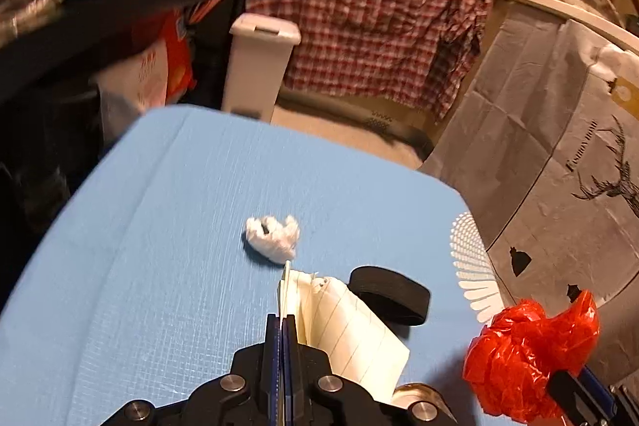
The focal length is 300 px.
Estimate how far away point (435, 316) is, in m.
0.250
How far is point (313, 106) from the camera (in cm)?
109.5
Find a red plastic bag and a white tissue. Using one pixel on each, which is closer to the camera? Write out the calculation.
Red plastic bag: at (513, 358), depth ≈ 12.7 cm
White tissue: at (271, 238), depth ≈ 22.5 cm
Comparison: 12.7 < 22.5
Closer: red plastic bag
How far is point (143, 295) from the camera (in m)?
0.192
